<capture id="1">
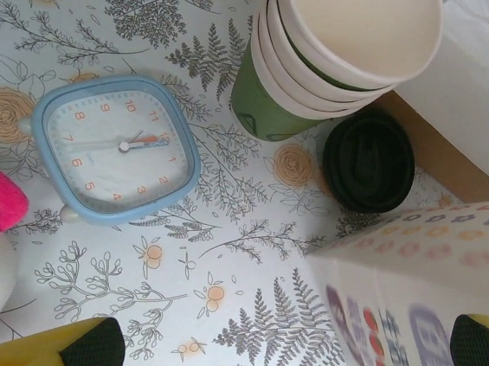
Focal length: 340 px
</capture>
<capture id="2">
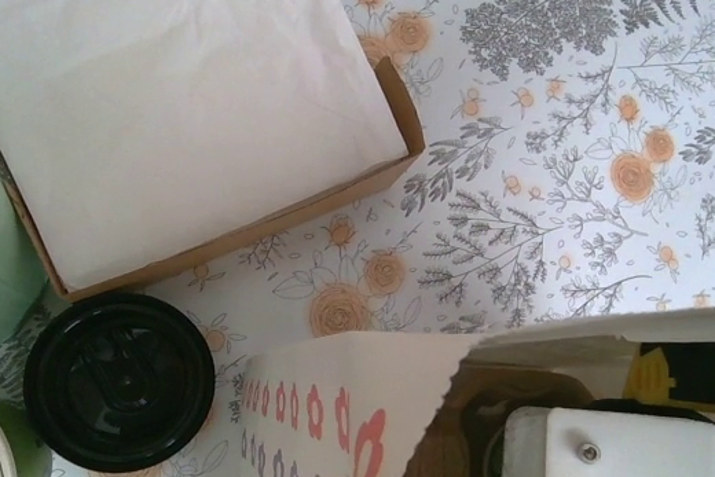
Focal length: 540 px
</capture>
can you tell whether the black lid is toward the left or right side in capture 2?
left
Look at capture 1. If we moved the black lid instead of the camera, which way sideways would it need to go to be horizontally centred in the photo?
left
